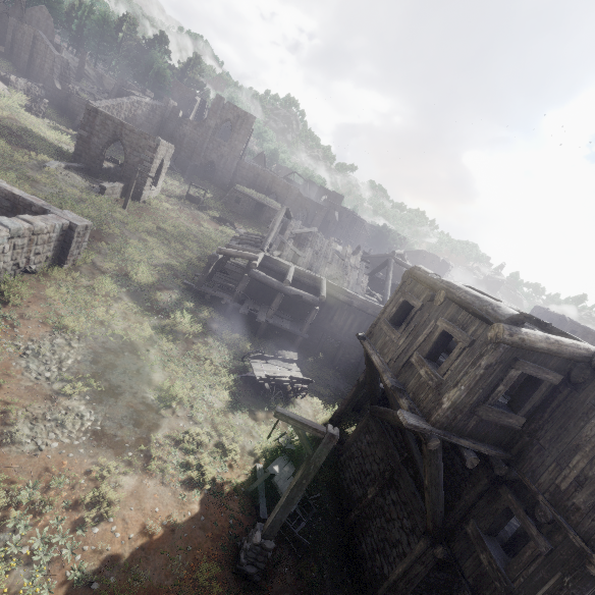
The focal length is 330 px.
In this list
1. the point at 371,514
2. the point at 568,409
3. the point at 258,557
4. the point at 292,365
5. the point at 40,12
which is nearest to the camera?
the point at 568,409

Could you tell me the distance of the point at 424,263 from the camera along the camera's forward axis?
80.2 m

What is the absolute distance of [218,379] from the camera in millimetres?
14468

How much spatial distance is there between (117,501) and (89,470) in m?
1.13

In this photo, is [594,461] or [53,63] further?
[53,63]

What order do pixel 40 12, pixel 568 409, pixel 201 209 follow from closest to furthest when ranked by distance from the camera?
pixel 568 409
pixel 201 209
pixel 40 12

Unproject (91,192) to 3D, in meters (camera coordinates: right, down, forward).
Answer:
(-14.91, -7.60, 23.19)

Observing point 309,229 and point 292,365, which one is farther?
point 309,229

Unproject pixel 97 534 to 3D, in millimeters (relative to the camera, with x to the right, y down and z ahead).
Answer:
(-4631, 5466, 7302)

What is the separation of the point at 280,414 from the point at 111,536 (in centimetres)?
499

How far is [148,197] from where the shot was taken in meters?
30.2

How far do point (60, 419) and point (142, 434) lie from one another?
2288 millimetres

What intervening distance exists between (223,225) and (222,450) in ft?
91.9

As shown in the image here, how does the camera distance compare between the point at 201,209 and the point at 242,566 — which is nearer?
the point at 242,566

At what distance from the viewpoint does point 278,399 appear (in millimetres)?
15031

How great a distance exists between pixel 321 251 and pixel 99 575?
20.2 metres

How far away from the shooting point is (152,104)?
42228 mm

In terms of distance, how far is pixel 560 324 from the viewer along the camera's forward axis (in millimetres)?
47142

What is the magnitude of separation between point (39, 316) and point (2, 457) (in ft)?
19.3

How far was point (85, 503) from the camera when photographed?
756 cm

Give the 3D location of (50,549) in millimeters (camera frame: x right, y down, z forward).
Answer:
(-5190, 5287, 6601)

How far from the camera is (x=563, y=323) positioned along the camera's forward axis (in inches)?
1831

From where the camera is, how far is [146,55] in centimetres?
7768
